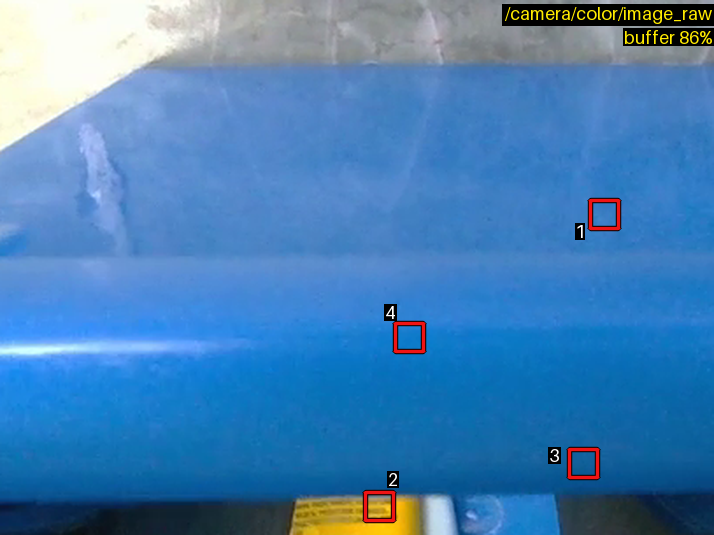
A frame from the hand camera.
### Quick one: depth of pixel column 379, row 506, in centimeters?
Roughly 16.5 cm.

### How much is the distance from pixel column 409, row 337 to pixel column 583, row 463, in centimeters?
Roughly 1.8 cm.

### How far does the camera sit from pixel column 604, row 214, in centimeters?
Roughly 7.9 cm.

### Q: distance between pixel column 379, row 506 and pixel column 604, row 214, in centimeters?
Roughly 10.6 cm.

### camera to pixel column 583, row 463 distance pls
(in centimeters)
Roughly 6.0 cm.

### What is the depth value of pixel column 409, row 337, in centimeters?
Roughly 5.9 cm.

